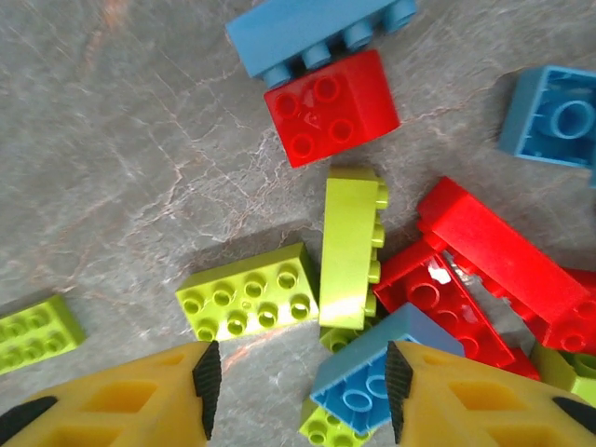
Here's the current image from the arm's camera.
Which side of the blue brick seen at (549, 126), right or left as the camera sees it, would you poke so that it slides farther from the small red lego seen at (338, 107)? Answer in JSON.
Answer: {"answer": "left"}
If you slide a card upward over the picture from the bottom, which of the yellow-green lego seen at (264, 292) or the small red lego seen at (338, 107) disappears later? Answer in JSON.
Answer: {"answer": "the small red lego"}
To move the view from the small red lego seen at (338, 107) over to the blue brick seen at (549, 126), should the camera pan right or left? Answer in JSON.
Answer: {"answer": "right"}
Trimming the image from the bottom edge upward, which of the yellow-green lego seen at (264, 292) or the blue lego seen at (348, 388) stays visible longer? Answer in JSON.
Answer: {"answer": "the yellow-green lego"}
